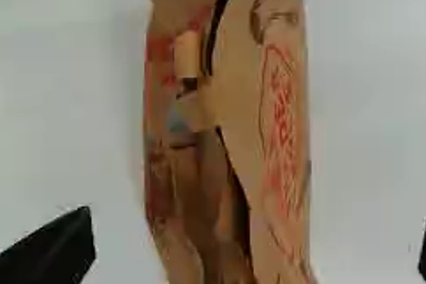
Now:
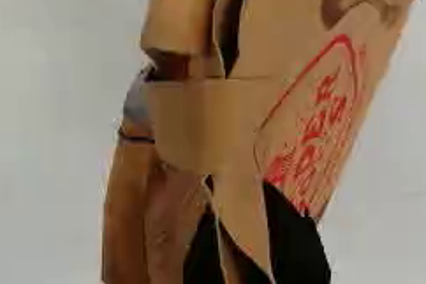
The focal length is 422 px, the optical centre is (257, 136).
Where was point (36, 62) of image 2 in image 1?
[36, 147]
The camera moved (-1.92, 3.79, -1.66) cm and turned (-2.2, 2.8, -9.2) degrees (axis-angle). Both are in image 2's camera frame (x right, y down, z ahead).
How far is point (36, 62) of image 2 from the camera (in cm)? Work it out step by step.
Same point in image 1: (36, 147)
Lens distortion: small
Corrected for the turn = (36, 147) rotated by (2.2, -2.8, 9.2) degrees = (11, 93)
Disparity in y = 93 - 62 = 31 px
Pixels from centre = 93 - 136 = -43 px
Depth = (focal length · move down - pixels from centre · move ahead) / disparity = (422 · 3.79 - (-43) · (-1.66)) / 31 = (1599.38 - 71.38) / 31 = 1528 / 31 = 49.3 cm
